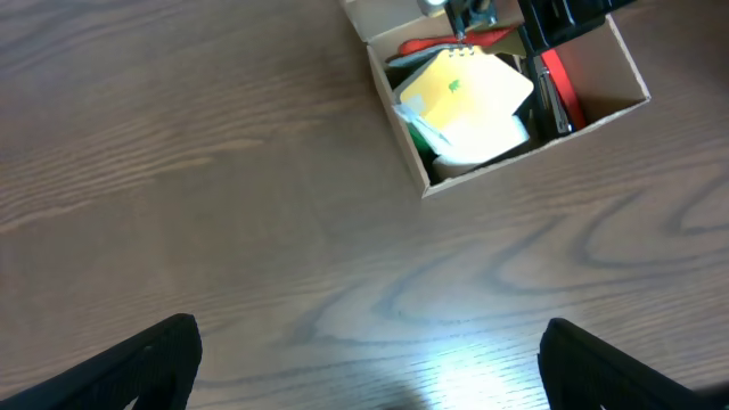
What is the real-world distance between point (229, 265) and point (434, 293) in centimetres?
22.8

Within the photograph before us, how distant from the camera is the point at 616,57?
0.298 meters

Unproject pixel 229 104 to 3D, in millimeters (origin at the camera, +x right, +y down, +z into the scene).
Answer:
(-160, -119, 430)

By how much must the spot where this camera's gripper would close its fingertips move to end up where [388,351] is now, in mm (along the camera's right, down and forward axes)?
(24, 120, 294)

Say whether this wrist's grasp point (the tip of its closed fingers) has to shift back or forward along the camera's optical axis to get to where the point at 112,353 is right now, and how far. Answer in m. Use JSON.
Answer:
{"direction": "back", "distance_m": 0.025}

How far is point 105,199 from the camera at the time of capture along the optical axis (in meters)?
0.437

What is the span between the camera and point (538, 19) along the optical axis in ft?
0.723

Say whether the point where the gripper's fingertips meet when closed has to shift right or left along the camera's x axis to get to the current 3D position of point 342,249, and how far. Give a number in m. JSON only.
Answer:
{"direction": "left", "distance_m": 0.026}

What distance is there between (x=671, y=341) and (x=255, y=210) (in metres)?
0.449

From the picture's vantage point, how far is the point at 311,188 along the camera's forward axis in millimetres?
412

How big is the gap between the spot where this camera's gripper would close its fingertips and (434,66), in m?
0.268

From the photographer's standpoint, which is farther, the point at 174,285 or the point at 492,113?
the point at 174,285

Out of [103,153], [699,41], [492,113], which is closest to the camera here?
[492,113]

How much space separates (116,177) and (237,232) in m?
0.167

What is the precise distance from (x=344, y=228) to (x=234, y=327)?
6.50 inches

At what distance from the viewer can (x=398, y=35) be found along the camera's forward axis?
0.326m

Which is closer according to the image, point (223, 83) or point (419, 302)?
point (419, 302)

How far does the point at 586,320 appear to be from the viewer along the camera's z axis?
1.222ft

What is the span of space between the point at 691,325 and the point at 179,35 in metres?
0.642

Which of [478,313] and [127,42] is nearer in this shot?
[478,313]

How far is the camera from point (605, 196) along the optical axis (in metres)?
0.380

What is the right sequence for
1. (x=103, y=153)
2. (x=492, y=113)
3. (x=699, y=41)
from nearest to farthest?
(x=492, y=113), (x=699, y=41), (x=103, y=153)

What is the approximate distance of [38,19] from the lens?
466mm

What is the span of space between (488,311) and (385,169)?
0.184 m

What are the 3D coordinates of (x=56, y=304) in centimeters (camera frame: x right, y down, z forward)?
(-36.7, 11.7, 43.3)

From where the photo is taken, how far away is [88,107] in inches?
17.69

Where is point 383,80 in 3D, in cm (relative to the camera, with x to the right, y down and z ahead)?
(1.4, -10.6, 31.2)
